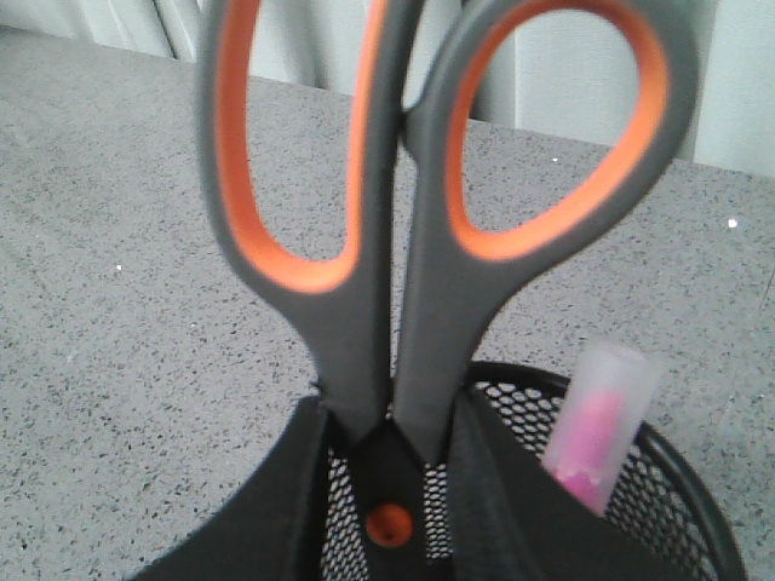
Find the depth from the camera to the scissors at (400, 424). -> 0.107 metres.
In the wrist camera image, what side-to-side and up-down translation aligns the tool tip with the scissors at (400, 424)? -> Right: 0.001 metres and up: 0.009 metres.
